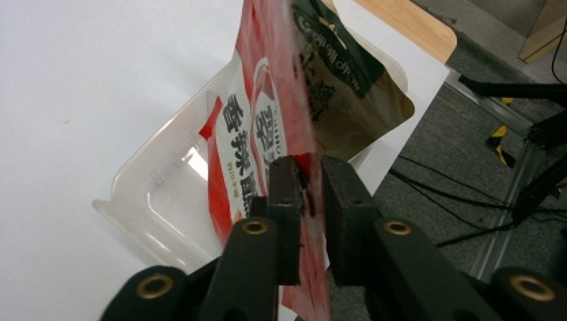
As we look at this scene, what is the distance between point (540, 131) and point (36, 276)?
4.796 feet

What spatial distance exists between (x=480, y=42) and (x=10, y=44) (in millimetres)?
1534

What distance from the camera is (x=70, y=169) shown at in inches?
10.54

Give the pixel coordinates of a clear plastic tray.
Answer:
(163, 203)

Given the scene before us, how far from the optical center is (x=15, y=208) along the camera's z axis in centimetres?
25.0

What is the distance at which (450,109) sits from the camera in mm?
1144

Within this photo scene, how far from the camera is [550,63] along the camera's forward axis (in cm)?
127.1

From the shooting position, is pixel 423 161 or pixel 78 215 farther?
pixel 423 161

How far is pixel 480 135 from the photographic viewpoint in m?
1.13

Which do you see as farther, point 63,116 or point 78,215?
point 63,116

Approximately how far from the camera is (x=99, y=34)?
318 mm

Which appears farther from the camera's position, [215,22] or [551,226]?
[551,226]

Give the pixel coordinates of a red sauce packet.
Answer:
(267, 135)

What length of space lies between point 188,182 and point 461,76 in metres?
1.26

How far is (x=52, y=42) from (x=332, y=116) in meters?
0.30

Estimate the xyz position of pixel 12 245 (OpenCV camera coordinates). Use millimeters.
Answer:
(-223, 70, 241)

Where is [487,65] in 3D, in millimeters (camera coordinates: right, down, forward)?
(853, -396, 1231)

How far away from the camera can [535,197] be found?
1.01 m

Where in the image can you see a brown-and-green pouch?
(348, 86)

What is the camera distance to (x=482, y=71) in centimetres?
121.6
